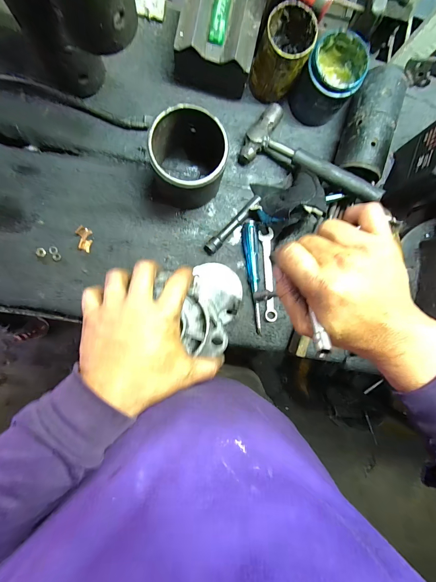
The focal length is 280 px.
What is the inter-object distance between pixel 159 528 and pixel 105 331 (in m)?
0.149

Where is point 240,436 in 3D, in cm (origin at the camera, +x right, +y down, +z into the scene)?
(2.0, 12.7, 24.8)

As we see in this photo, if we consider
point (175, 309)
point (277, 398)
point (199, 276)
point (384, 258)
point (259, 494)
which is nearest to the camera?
point (259, 494)

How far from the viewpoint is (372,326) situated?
8.70 inches

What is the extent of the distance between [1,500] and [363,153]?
593mm

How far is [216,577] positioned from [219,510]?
0.113 ft

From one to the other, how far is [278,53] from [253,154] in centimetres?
13.5

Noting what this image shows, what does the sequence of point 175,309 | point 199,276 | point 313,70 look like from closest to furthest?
point 175,309, point 199,276, point 313,70

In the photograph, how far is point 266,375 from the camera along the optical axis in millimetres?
1367

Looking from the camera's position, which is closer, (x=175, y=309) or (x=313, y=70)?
(x=175, y=309)

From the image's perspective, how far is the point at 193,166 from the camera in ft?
1.642

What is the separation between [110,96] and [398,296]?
1.754 ft

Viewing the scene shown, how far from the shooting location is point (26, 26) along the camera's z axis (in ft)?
1.188

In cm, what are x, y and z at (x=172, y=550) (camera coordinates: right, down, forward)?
(-2.6, 14.6, 15.8)

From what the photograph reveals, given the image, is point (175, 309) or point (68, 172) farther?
point (68, 172)

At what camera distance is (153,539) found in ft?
0.530

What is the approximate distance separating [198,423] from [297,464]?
9.1 centimetres

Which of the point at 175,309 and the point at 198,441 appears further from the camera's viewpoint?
the point at 175,309

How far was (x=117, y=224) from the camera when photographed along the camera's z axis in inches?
19.57

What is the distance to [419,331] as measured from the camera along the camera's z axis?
22.4 cm

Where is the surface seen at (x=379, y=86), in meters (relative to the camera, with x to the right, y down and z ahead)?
(0.262, -0.331, 0.456)

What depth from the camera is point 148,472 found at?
20.2cm

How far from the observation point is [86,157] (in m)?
0.487
